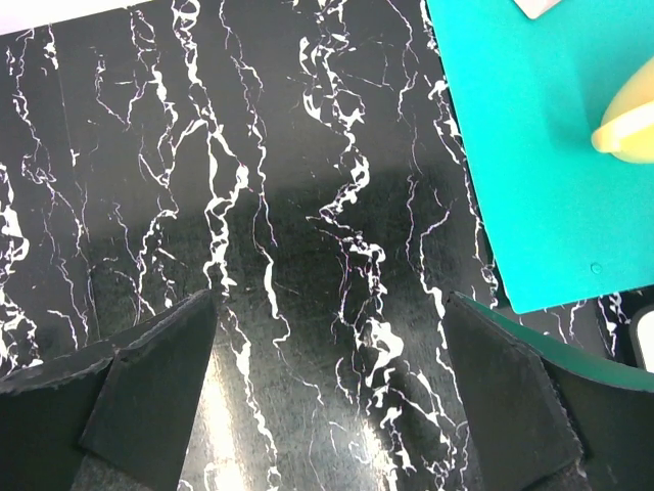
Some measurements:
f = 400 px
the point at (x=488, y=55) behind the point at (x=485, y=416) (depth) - 24.5 cm
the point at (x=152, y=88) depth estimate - 36.8 cm
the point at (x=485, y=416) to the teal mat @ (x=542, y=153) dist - 30.3 cm
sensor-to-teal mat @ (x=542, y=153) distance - 34.4 cm
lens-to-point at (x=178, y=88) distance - 36.7 cm
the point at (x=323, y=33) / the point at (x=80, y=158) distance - 25.2 cm
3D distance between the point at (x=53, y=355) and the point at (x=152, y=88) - 26.0 cm
